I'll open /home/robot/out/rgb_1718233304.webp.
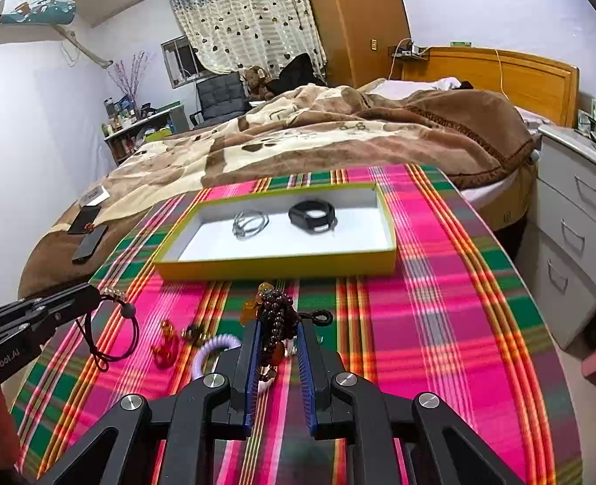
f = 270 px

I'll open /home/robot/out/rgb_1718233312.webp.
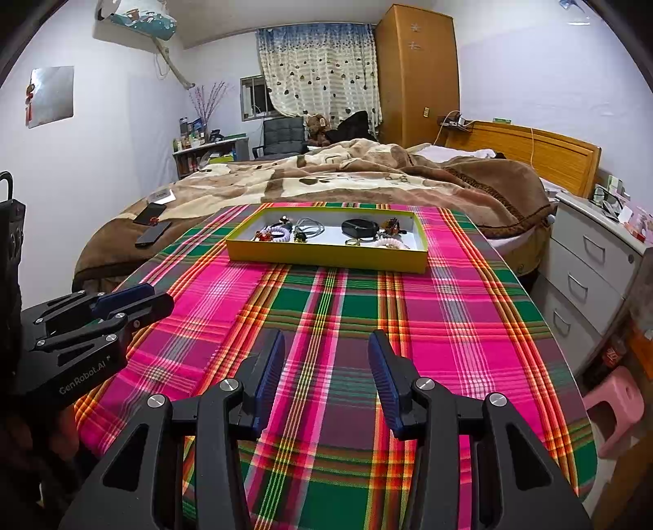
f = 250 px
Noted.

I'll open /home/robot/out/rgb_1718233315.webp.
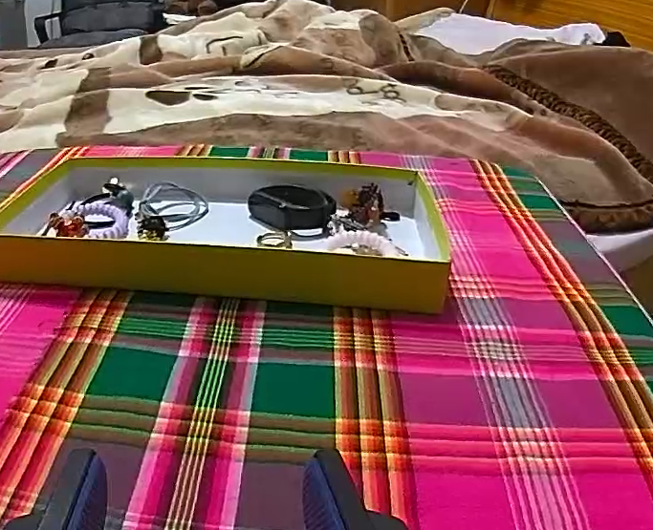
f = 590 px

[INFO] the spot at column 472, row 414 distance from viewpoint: 26 centimetres
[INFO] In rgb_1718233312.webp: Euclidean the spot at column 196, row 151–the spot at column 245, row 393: 287 centimetres
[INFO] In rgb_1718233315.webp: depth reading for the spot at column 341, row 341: 30 centimetres
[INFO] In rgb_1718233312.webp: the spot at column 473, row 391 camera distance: 16 centimetres
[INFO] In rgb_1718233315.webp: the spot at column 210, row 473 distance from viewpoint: 21 centimetres
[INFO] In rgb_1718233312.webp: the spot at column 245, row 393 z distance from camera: 7 centimetres
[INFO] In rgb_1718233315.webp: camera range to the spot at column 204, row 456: 22 centimetres
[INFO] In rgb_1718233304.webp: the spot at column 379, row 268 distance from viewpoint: 26 centimetres
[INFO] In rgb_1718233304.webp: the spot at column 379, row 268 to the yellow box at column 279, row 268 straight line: 10 centimetres
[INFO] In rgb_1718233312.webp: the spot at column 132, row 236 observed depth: 61 centimetres
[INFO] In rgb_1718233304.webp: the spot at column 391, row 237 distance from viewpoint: 27 centimetres
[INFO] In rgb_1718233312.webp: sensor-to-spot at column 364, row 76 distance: 211 centimetres
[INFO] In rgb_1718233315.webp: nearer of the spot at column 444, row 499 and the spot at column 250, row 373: the spot at column 444, row 499
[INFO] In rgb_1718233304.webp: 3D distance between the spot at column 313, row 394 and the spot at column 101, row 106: 298 centimetres
